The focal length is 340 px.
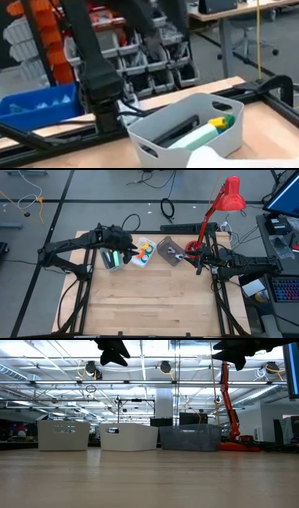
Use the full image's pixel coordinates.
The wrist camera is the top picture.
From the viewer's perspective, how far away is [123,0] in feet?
1.153

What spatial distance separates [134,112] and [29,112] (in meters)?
1.757

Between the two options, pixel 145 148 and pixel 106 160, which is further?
pixel 106 160

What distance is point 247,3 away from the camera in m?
2.412

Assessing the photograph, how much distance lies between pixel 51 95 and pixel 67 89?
13.6 centimetres

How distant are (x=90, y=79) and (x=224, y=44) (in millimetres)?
2321

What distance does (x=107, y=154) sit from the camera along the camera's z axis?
2.323ft

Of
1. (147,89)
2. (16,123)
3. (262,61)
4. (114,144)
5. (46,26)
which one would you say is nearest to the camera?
(114,144)

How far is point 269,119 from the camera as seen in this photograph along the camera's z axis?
2.292 ft

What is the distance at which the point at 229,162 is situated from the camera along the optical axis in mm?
501

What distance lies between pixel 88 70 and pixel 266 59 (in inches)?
126.20

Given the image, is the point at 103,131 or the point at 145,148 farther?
the point at 103,131

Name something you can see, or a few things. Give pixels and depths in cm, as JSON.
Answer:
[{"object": "green-and-yellow stapler", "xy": [212, 126], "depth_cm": 61.0}, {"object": "pale bin", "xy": [164, 156], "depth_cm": 53.6}]

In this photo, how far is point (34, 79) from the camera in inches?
119.23

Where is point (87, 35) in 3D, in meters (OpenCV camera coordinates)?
(-0.120, -0.093, 0.698)

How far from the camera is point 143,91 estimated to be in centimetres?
246.5

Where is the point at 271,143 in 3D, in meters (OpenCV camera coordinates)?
(0.233, 0.113, 0.612)

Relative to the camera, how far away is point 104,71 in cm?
70.7
